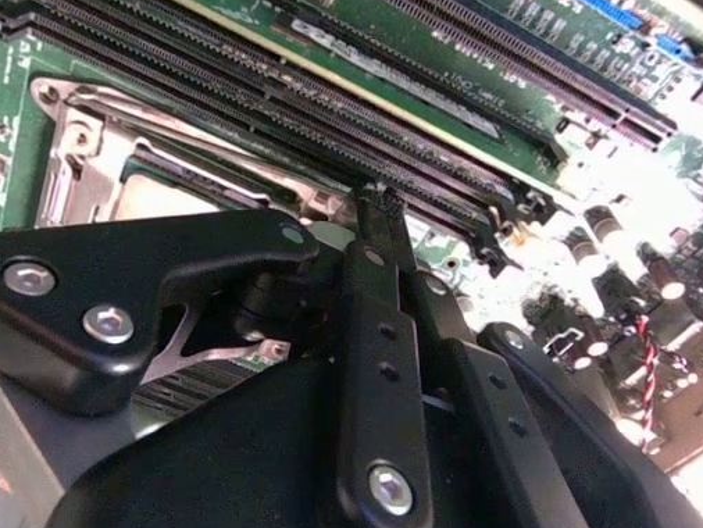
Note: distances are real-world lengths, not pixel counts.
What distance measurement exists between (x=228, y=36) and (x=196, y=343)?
0.076 meters

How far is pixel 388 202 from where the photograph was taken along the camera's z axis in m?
0.151

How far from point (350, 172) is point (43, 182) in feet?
0.295

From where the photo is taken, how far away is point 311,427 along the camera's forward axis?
76 mm

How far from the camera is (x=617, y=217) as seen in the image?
0.163 metres

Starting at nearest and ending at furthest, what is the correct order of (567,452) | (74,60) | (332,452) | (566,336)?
1. (332,452)
2. (567,452)
3. (74,60)
4. (566,336)

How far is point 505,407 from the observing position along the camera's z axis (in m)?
0.088

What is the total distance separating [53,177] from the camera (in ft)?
0.503

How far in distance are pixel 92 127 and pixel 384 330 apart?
4.05 inches

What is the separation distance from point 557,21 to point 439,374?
0.090 meters

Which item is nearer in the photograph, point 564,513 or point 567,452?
point 564,513

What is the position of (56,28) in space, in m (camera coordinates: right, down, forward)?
(-0.073, -0.058, 0.130)

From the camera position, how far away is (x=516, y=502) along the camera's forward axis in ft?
0.232

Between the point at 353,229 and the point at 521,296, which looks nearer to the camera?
the point at 353,229

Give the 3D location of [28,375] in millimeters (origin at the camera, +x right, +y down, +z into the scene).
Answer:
(-41, 14, 68)

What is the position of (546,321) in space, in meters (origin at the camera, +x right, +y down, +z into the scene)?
(0.064, 0.019, 0.182)

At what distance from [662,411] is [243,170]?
0.506ft

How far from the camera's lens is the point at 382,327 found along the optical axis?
0.094 meters

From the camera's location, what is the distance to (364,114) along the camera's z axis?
14.4 centimetres

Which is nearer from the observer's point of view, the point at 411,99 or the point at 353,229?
the point at 411,99

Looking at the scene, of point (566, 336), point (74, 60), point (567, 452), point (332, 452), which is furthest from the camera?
point (566, 336)

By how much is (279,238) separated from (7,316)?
5.4 centimetres

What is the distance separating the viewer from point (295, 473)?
68 mm
